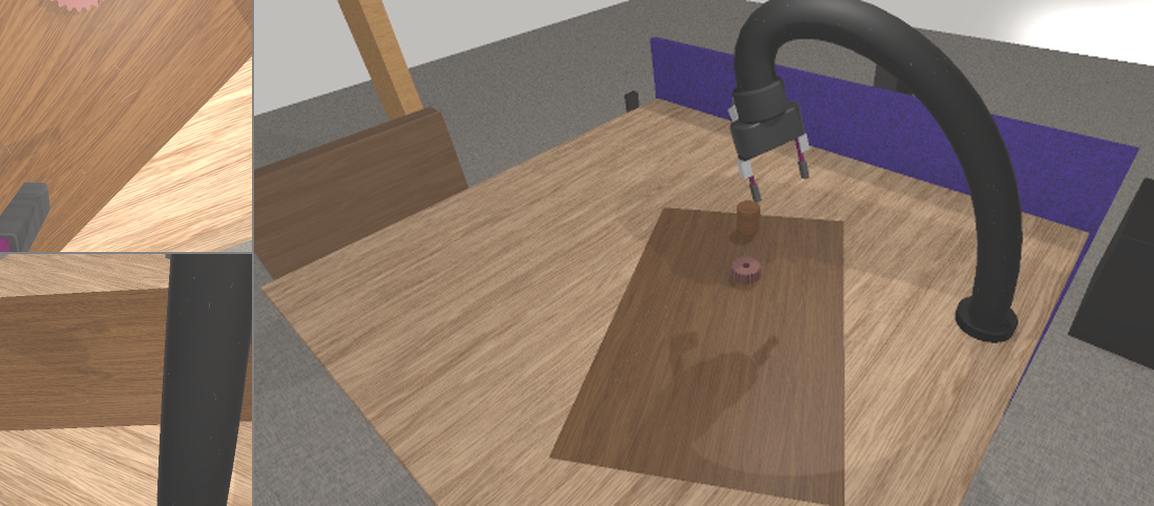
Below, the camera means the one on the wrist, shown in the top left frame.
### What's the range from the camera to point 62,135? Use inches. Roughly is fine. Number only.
14

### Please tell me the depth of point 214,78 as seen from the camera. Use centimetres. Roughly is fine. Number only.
32

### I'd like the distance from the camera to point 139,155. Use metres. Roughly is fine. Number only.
0.37

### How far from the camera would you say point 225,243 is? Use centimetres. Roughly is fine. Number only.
50

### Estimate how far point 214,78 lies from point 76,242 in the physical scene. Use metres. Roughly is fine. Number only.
0.30

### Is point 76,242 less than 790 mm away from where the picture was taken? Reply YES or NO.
YES

